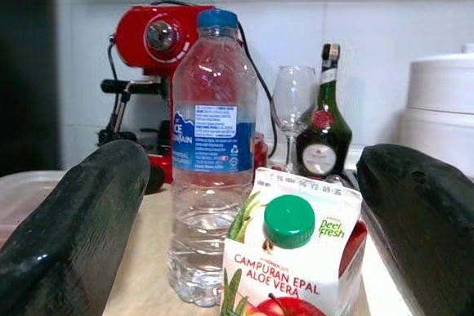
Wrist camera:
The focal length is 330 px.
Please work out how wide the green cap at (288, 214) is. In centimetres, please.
My estimate is 2.5 cm.

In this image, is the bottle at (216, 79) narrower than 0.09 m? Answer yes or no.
Yes

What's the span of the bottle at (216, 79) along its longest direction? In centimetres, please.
Looks like 20.1 cm.

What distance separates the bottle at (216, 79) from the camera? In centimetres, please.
It's roughly 21.8 cm from the lens.

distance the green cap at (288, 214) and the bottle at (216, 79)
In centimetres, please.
About 9.8 cm apart.

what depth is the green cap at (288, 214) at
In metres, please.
0.171 m or so.

